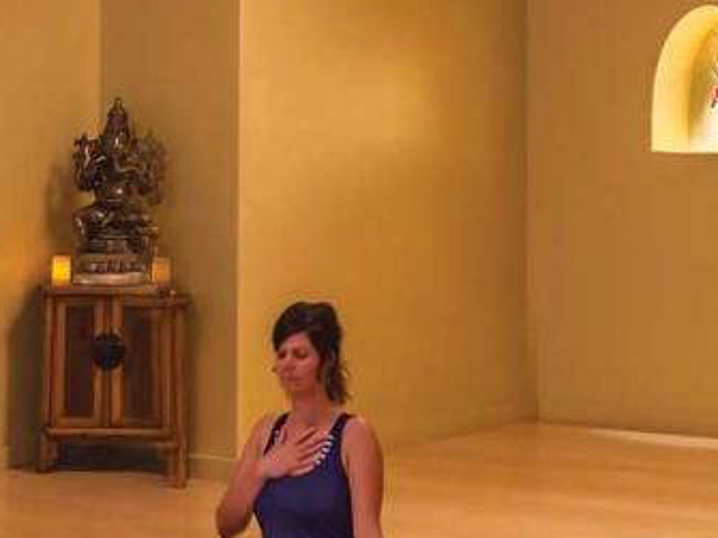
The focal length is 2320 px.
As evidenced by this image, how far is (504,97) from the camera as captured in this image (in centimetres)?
854

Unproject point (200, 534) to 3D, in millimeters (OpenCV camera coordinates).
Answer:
(-427, 717, 6254)

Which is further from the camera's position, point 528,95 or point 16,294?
point 528,95

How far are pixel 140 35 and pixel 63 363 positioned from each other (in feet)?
3.55

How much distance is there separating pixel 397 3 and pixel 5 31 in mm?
1435

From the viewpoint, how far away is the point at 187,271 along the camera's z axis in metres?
7.34

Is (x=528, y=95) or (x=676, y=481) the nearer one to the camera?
(x=676, y=481)

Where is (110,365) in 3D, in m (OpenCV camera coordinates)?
(-0.76, 0.30, 7.12)

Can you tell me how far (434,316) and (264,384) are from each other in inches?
41.5

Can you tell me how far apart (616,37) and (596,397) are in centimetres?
132

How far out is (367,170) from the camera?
307 inches

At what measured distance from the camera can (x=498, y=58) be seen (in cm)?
849

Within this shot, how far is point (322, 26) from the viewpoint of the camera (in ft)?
24.7

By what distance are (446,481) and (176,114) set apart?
1429mm

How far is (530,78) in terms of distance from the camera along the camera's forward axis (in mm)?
8644

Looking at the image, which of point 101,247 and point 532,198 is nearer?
point 101,247

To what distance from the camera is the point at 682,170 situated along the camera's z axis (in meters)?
8.27

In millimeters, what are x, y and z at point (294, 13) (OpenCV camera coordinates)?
(-204, -810, 7396)

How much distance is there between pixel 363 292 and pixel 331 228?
0.96 ft

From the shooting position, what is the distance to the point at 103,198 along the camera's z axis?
23.6 ft

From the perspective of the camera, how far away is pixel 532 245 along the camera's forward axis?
343 inches
